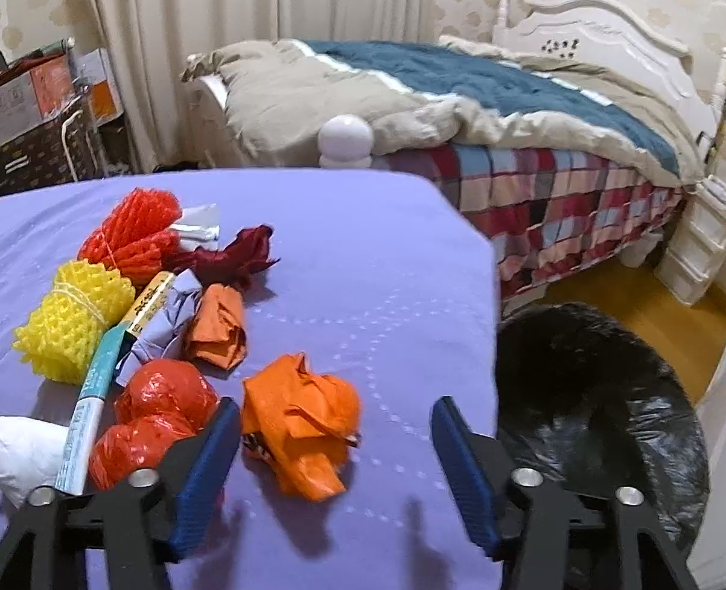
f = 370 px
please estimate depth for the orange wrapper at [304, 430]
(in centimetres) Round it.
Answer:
11 centimetres
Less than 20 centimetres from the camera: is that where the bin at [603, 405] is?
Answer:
No
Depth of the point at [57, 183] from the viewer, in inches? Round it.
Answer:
32 inches
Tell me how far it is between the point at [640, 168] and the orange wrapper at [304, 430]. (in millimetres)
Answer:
1131 millimetres
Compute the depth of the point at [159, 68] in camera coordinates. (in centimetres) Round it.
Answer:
139 centimetres
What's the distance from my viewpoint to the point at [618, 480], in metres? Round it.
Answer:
0.26 metres
